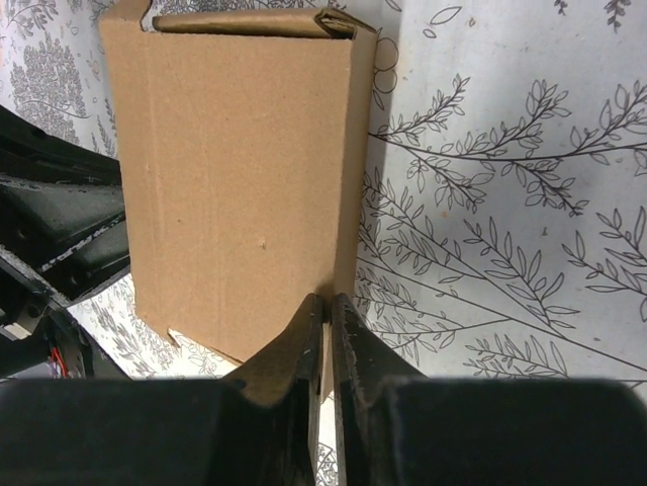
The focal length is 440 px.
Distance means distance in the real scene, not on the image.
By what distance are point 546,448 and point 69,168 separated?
206mm

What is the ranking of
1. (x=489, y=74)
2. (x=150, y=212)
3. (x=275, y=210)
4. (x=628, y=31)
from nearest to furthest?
(x=628, y=31) < (x=489, y=74) < (x=275, y=210) < (x=150, y=212)

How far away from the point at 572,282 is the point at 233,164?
11.0 centimetres

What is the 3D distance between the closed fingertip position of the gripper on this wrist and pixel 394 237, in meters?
0.03

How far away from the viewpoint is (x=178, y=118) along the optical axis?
0.515 feet

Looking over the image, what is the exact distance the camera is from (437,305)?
14.7 centimetres

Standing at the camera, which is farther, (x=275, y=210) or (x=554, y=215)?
(x=275, y=210)

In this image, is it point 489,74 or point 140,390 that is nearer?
point 140,390

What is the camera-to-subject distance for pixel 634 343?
0.11 metres

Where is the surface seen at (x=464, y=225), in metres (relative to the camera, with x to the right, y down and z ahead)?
(0.043, -0.005, 0.133)

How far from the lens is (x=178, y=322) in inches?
7.62

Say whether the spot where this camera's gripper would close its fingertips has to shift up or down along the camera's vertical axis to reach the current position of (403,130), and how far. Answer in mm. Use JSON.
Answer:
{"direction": "up", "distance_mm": 56}

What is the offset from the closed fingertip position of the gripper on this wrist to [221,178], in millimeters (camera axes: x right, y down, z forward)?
(-37, -43, 6)

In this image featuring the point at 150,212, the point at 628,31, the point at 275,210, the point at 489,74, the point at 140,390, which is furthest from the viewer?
the point at 150,212

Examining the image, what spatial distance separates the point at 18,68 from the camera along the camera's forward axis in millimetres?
364

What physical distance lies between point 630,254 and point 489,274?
3.7cm

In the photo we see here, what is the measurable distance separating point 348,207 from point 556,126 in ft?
0.21

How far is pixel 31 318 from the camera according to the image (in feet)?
0.64

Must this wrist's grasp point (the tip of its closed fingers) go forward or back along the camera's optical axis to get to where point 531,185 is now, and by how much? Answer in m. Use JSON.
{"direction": "back", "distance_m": 0.032}

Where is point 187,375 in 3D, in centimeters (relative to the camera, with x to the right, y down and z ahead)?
(-9.0, 8.8, 29.1)

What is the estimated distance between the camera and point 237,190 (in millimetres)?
153

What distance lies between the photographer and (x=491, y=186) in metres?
0.12

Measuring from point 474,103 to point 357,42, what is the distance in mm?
37

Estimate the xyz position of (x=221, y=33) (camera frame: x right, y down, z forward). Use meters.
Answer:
(-0.033, -0.067, 0.142)

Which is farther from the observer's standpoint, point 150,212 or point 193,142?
point 150,212

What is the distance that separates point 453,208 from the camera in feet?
0.44
